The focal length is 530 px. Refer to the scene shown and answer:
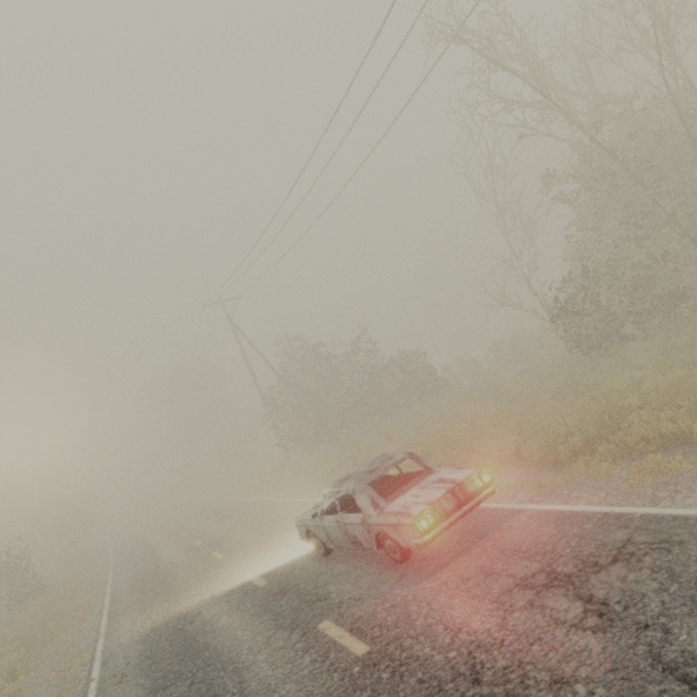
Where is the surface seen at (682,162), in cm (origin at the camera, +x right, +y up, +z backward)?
(903, 499, -1556)

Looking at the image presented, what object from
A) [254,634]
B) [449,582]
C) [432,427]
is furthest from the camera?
[432,427]

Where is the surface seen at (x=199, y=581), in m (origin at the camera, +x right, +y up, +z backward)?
(-3.98, -6.20, -13.57)

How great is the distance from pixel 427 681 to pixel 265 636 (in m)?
3.73

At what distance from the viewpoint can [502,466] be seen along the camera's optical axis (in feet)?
39.0

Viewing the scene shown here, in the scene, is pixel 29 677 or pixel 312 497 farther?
pixel 312 497

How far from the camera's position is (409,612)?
659cm

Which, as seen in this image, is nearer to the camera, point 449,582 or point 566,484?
point 449,582

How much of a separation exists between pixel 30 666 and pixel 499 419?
15.0 meters

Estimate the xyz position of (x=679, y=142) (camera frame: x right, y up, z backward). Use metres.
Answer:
(8.66, 5.36, -15.10)

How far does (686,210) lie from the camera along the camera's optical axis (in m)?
16.6

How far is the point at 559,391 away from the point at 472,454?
328 cm

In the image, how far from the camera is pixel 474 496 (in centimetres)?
813

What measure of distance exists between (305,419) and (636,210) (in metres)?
21.4

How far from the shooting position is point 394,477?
1035 cm

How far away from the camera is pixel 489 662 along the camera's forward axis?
4927 millimetres

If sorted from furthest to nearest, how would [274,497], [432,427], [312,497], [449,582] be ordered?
[274,497] > [432,427] > [312,497] > [449,582]
